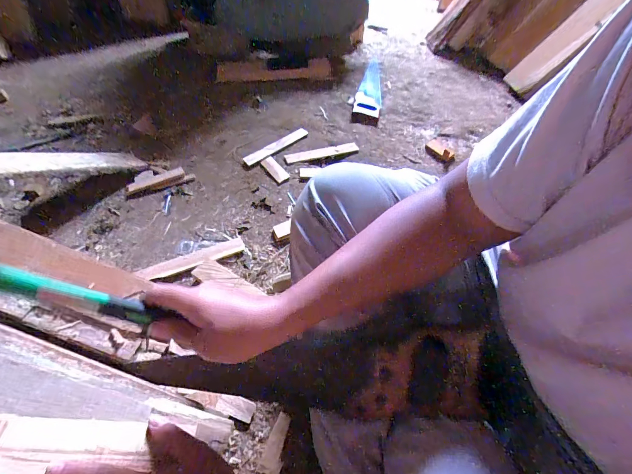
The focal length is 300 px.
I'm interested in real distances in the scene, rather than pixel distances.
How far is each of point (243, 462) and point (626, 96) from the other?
1.880 feet

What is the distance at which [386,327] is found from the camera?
14.65 inches

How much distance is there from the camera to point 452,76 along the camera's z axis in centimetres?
112.6

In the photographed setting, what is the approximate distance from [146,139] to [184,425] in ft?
2.550

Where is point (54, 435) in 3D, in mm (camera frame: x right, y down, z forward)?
(-270, 205, 313)

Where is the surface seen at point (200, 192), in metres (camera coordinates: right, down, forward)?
(-0.293, -0.114, 0.770)

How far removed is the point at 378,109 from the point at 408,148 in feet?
0.626

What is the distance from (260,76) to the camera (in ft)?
3.522

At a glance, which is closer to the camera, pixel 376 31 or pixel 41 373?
pixel 41 373

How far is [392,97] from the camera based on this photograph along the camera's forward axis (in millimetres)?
1034

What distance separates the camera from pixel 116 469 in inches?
12.03

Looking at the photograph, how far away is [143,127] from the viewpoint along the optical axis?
33.77 inches

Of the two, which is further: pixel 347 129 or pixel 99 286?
pixel 347 129

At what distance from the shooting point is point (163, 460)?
314 millimetres

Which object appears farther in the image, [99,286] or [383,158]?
[383,158]

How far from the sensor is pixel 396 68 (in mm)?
1150

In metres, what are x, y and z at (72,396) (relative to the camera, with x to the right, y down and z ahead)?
(-0.273, 0.180, 0.341)

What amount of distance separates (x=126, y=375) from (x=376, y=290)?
1.249 ft

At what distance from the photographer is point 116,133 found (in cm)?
86.4

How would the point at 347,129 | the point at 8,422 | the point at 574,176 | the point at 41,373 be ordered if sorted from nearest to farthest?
the point at 574,176, the point at 8,422, the point at 41,373, the point at 347,129

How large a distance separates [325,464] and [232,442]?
0.150m

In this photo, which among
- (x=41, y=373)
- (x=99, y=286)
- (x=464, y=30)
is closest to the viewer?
(x=41, y=373)

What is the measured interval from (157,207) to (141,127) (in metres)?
0.291
